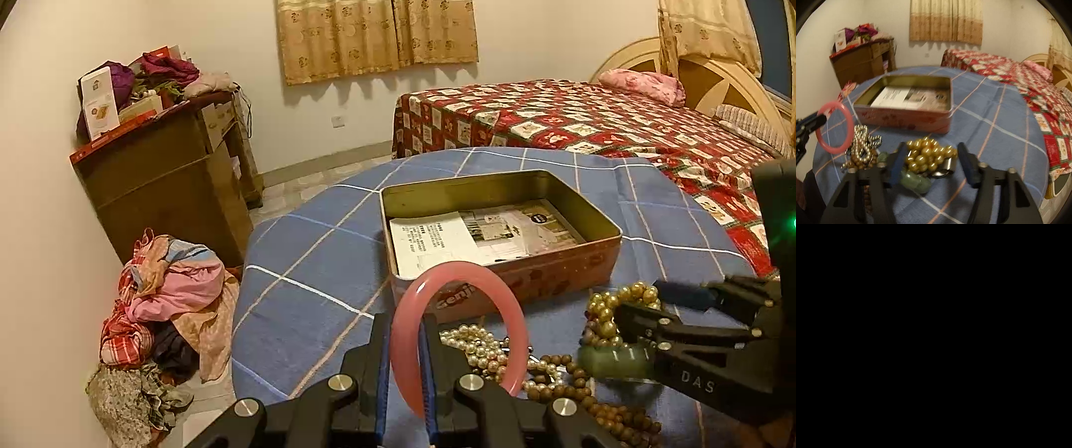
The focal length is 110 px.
So how much further back is pixel x=919, y=51 than pixel x=1005, y=174, then? I need it in meters.
1.83 m
So how much further back is pixel x=915, y=61 than pixel x=917, y=68, then? I need it in meters.
1.62 m
So how much further back is pixel x=913, y=40 than pixel x=976, y=179, then? I need it in meters.
1.64 m
What is the distance between the camera and pixel x=980, y=33? I need it in meters.
1.53 m
Can you estimate how far pixel x=980, y=33 is from pixel x=919, y=51? I need it in meters.
1.40 m
